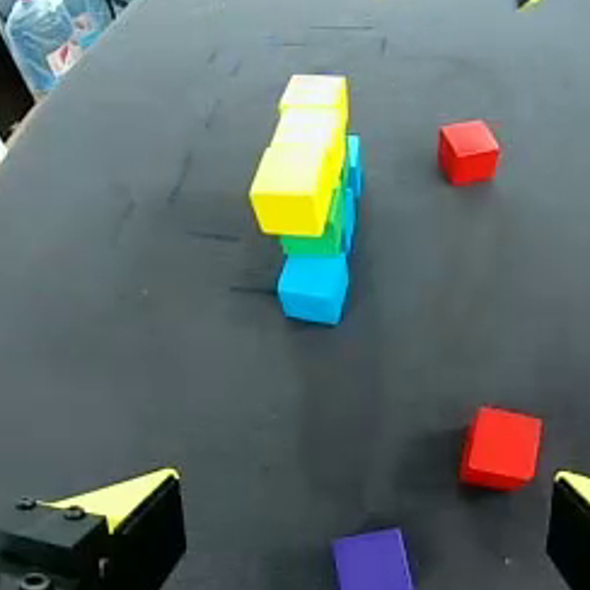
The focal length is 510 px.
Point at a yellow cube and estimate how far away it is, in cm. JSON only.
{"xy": [288, 192], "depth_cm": 21.9}
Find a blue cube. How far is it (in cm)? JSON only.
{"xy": [310, 288], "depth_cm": 26.3}
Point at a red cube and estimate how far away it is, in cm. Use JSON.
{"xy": [504, 438], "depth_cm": 21.8}
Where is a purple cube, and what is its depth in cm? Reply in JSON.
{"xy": [371, 559], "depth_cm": 19.2}
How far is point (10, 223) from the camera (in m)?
0.341
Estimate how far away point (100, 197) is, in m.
0.348
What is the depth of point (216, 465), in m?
0.245
